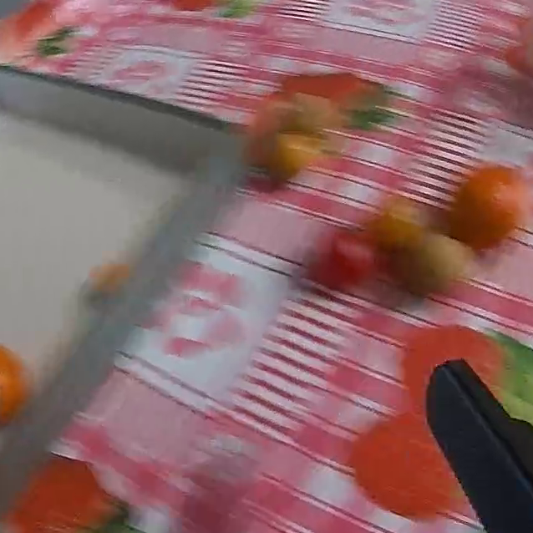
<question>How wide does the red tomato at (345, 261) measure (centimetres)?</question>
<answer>2.1cm wide.</answer>
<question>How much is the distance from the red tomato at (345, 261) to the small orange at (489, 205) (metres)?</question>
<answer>~0.062m</answer>
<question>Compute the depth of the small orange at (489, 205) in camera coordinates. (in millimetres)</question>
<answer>179mm or so.</answer>
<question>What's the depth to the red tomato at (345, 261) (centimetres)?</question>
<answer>19.6cm.</answer>
